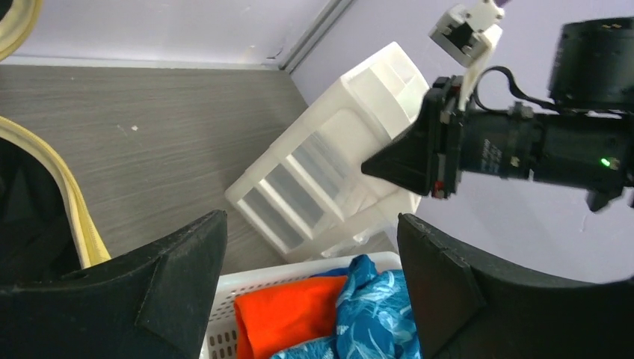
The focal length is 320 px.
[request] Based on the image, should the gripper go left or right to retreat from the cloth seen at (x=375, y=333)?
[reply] left
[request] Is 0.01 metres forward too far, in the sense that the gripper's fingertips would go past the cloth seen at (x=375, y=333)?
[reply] nope
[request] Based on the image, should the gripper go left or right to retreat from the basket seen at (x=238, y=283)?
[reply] right
